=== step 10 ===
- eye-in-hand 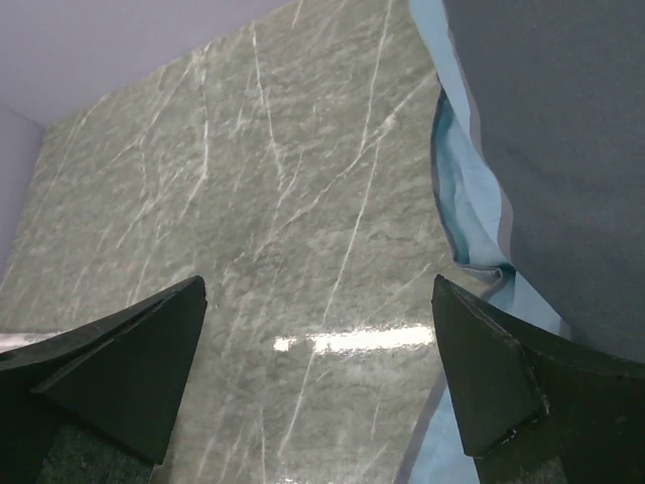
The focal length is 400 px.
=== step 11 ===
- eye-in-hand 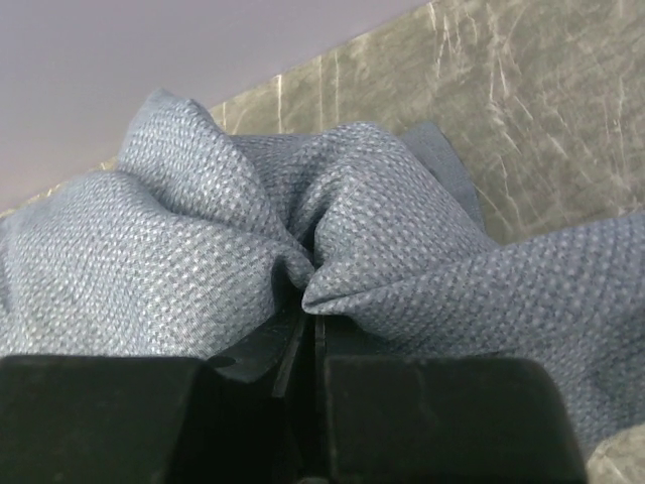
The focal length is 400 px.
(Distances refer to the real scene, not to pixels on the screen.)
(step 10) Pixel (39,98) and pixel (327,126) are 65.1cm apart.
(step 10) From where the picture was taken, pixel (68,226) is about 65.7cm away.
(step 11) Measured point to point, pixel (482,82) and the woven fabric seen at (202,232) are 33.2cm apart.
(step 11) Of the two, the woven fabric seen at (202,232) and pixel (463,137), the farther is pixel (463,137).
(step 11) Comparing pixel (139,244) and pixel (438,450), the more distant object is pixel (139,244).
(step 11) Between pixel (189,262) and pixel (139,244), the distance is 2.0cm.
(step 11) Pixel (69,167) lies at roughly 46.4cm from the camera.
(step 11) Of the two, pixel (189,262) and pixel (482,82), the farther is pixel (482,82).
